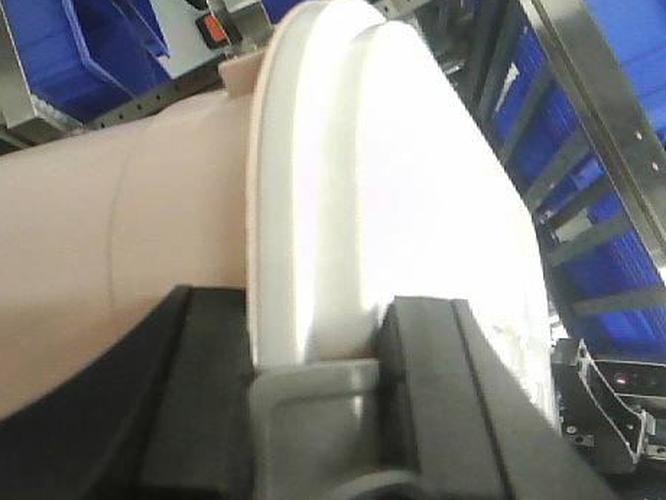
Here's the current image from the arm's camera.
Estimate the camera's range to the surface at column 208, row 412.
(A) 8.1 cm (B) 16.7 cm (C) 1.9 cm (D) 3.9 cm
(A) 8.1 cm
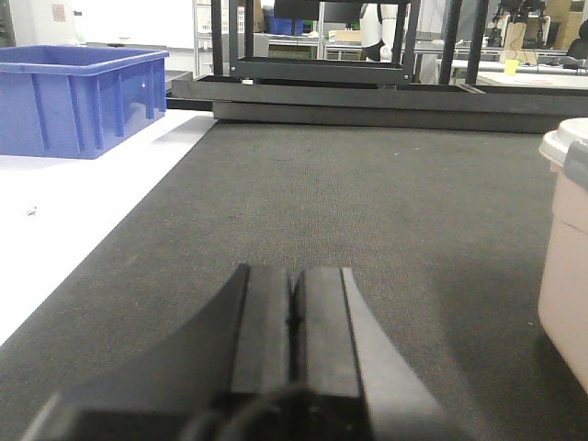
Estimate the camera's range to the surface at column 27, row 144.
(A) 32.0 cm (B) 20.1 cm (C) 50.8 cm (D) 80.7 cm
(D) 80.7 cm
